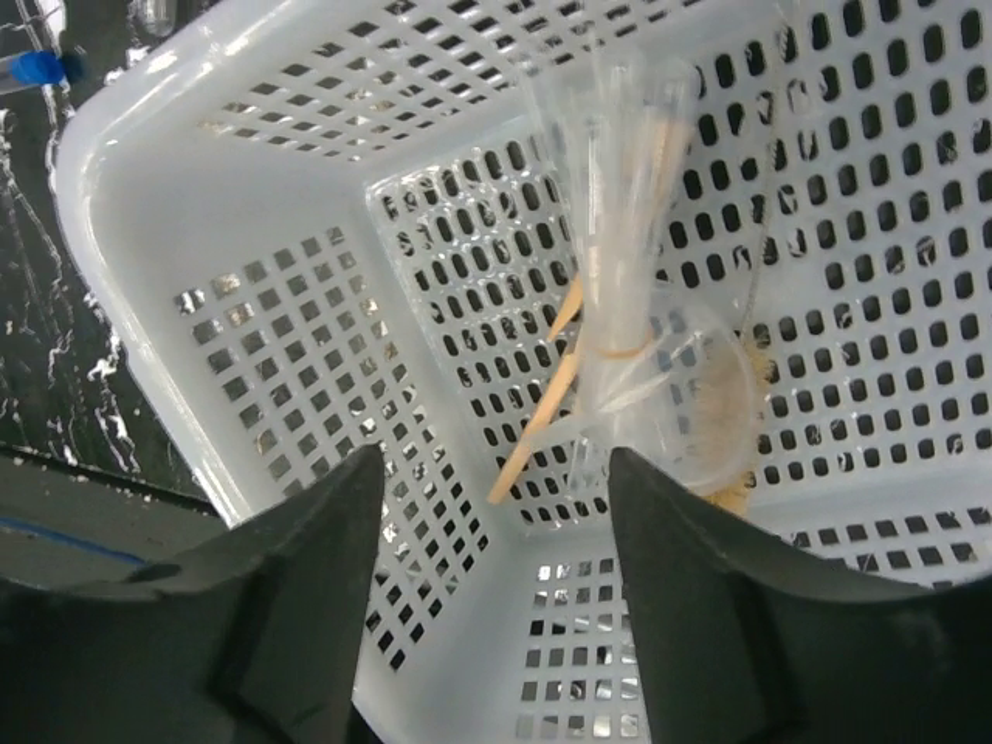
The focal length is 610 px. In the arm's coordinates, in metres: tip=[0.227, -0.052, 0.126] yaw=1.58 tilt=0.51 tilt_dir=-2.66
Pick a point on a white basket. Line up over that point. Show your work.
White basket: at (318, 241)
Where the gripper would land: (562, 321)
Error right in the image ≈ -0.092 m
Error up in the image ≈ 0.032 m
Image right, in the arm's axes = (cos(yaw), sin(yaw)) = (cos(1.58), sin(1.58)) = (-0.009, 1.000)
Image up, in the arm's axes = (-sin(yaw), cos(yaw)) = (-1.000, -0.009)
Move = error right × image right + error up × image up = -0.092 × (-0.009, 1.000) + 0.032 × (-1.000, -0.009) = (-0.031, -0.092) m
New position = tip + move = (0.227, -0.052) + (-0.031, -0.092) = (0.196, -0.144) m
Distance to move = √((-0.031)² + (-0.092)²) = 0.097 m
Lined up before the move (within 0.02 m)? 0.097 ≥ 0.02, so no
